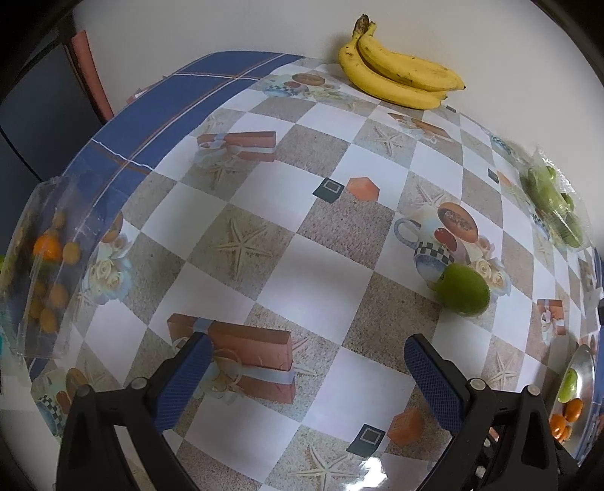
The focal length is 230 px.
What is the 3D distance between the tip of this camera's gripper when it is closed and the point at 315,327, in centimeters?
2.8

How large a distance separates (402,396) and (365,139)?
250 mm

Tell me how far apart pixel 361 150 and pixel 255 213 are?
0.428 ft

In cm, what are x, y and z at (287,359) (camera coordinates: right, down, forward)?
(-1.3, 6.3, 14.7)

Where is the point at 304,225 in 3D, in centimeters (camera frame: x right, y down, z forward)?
(-0.1, -3.2, 18.3)

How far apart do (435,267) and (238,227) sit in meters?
0.167

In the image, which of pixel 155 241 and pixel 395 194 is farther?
pixel 395 194

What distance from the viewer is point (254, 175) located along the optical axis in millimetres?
199

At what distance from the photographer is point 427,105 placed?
0.250 m

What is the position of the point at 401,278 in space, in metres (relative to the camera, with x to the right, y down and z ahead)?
(0.074, 0.010, 0.172)

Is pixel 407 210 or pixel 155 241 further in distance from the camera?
pixel 407 210

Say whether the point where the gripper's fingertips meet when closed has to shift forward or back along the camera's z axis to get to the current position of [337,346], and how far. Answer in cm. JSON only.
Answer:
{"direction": "forward", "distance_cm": 2.2}

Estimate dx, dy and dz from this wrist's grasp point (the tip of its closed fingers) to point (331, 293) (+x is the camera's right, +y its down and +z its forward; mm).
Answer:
(18, -15, 35)

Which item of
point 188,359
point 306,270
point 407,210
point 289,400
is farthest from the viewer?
point 407,210

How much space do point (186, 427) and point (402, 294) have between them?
19.4 cm

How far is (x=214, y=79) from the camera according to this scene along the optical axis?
0.926 feet

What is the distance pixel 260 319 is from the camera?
156 mm

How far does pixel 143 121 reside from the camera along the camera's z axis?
24.0cm

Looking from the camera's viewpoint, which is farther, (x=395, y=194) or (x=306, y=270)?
(x=395, y=194)

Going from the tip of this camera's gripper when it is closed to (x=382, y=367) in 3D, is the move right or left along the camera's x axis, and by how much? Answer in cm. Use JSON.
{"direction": "right", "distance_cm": 5.4}

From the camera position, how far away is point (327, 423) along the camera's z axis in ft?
0.433

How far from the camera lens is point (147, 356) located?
13.9 cm

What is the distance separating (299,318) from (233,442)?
106 mm

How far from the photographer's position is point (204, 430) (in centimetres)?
12.4

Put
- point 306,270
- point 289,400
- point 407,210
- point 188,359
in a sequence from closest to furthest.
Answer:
point 188,359 → point 289,400 → point 306,270 → point 407,210

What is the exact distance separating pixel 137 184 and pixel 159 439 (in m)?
0.254

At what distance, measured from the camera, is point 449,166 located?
22.0 cm
